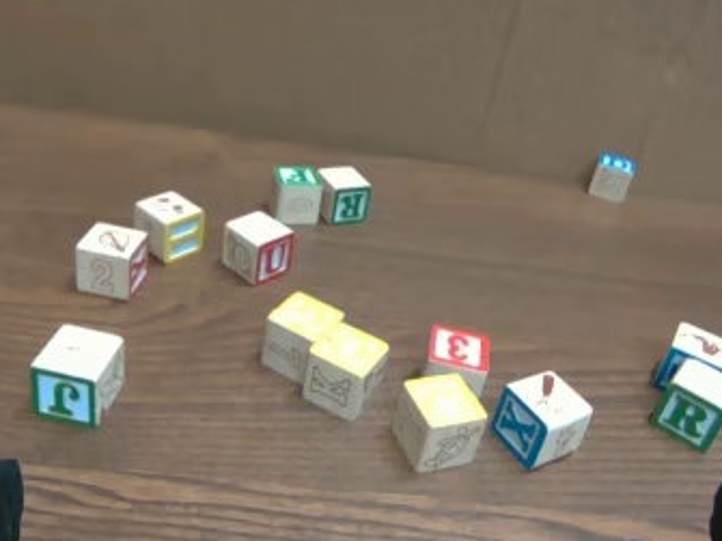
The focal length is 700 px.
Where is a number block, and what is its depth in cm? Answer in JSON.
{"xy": [76, 367], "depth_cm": 30.0}
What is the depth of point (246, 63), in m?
0.603
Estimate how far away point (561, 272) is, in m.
0.496
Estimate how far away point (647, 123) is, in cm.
62.0
